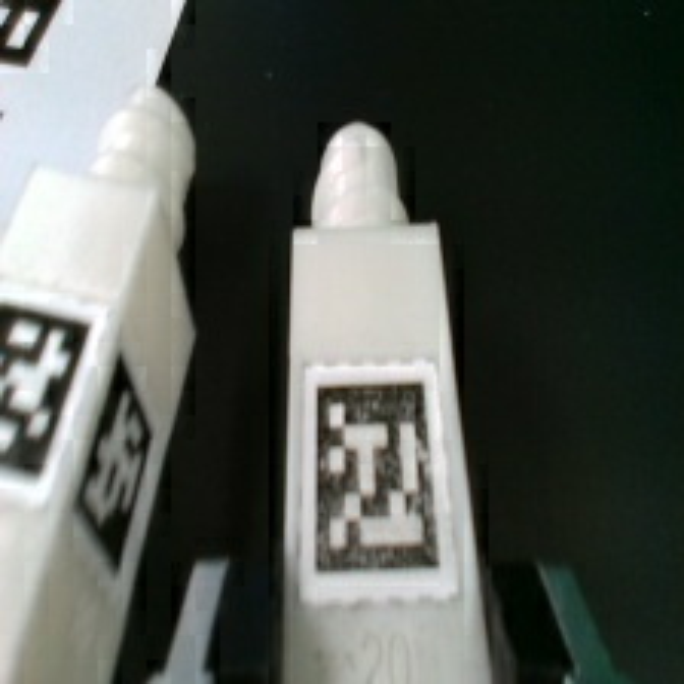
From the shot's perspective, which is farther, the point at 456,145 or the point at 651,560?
the point at 456,145

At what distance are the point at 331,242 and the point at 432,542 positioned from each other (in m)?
0.037

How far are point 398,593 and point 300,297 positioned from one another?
35mm

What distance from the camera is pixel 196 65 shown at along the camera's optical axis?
16.9cm

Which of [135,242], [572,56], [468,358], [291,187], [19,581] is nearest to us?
[19,581]

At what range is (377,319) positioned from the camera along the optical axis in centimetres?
8.7

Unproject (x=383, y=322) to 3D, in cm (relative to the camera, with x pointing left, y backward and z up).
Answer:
(-0.7, -8.7, 0.1)

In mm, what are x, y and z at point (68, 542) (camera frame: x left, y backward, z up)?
(48, -83, -20)

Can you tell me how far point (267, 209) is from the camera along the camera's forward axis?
14.5 centimetres

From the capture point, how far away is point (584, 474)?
115 millimetres

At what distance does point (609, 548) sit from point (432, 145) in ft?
0.272

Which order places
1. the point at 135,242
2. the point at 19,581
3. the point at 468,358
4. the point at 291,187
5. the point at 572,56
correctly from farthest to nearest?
1. the point at 572,56
2. the point at 291,187
3. the point at 468,358
4. the point at 135,242
5. the point at 19,581

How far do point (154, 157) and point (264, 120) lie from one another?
0.047 m

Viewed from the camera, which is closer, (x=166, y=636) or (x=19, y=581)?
(x=19, y=581)

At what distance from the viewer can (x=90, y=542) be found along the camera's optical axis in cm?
8.9

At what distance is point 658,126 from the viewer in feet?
0.517

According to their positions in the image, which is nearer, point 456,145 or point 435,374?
point 435,374

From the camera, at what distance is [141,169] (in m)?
0.116

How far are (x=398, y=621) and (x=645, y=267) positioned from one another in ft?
0.352

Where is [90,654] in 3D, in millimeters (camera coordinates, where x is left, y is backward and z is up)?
(48, -91, -34)

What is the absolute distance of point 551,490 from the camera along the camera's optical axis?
114 millimetres

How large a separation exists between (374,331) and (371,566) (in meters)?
0.024

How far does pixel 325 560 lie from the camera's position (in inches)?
2.92
